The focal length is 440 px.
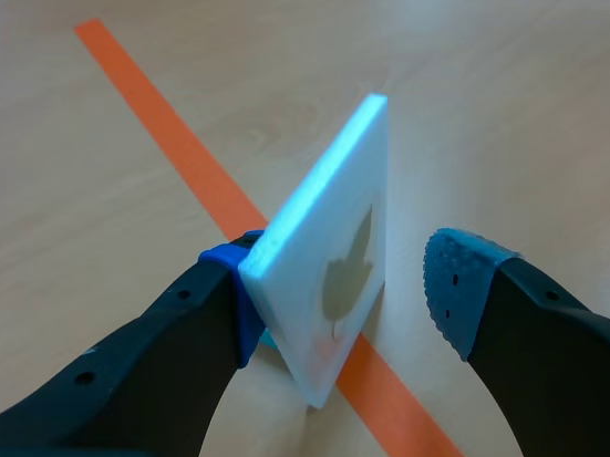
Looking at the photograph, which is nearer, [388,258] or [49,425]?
[49,425]

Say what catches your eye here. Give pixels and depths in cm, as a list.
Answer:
- card (333, 243): 12.2 cm

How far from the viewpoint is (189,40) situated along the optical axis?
12.15 inches

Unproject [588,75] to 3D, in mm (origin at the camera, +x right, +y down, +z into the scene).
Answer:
(166, -90, 248)

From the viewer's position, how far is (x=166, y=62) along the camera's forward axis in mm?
294

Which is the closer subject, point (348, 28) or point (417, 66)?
point (417, 66)

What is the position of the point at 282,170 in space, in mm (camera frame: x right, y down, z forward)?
(-11, -30, 225)

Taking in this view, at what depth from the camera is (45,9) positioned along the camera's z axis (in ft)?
1.163

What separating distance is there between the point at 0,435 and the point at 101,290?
141 millimetres

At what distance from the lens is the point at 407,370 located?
0.160 metres

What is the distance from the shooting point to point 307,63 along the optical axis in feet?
0.915

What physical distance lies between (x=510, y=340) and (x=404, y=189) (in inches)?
4.69

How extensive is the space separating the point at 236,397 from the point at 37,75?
0.268 m

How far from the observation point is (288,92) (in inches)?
10.35

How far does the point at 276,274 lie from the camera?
9.6 cm

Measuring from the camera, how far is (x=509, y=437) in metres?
0.143

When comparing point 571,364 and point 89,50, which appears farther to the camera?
point 89,50

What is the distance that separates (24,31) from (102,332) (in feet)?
0.913
